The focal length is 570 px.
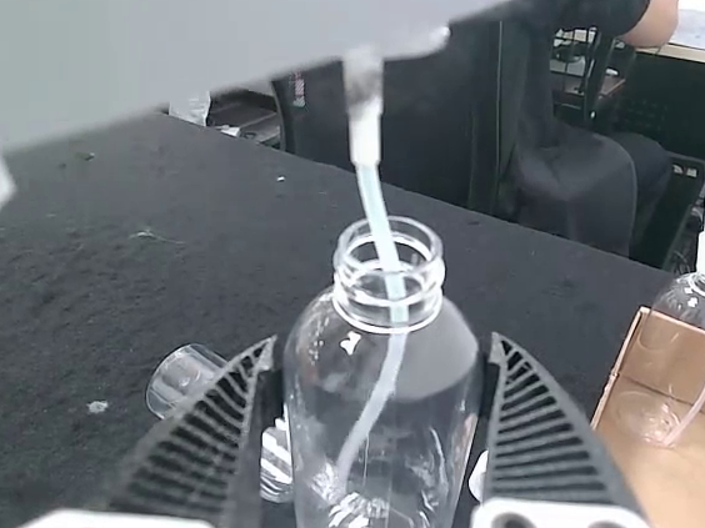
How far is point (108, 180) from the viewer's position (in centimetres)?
47.7

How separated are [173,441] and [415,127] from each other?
26.33 inches

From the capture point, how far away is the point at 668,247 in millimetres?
1120

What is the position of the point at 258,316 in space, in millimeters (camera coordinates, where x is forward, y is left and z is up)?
(354, 59, -33)

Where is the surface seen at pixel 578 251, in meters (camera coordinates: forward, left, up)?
(0.429, -0.171, 0.010)

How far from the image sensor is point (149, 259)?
0.394 meters

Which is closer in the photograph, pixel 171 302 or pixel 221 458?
pixel 221 458

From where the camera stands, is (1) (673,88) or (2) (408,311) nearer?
(2) (408,311)

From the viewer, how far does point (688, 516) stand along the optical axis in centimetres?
25.9

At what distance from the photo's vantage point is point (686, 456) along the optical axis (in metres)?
0.287

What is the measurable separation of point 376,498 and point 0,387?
261mm

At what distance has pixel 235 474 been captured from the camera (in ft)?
0.306

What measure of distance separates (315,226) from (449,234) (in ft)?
0.340

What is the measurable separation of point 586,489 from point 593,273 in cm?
35.1

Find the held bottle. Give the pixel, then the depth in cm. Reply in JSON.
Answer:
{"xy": [383, 423], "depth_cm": 11.6}

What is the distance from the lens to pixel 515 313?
0.368 m

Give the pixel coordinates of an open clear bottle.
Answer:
(381,398)

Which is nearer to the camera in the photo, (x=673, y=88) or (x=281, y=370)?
(x=281, y=370)

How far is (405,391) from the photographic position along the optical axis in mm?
113
